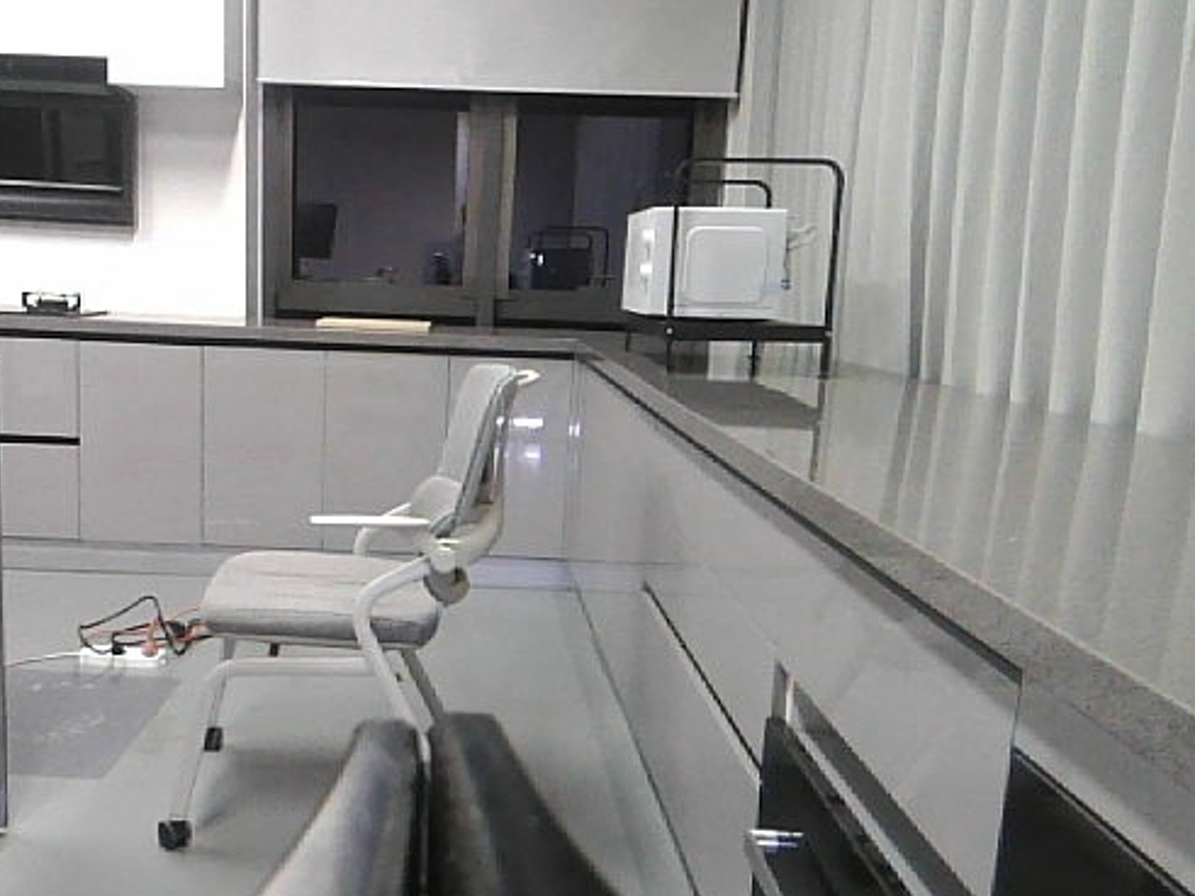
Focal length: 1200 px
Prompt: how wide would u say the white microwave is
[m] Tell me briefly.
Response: Just about 0.24 metres.

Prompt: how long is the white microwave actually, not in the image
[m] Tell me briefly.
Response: 0.37 metres or so.

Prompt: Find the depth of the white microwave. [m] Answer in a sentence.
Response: It's roughly 2.65 metres from the lens.

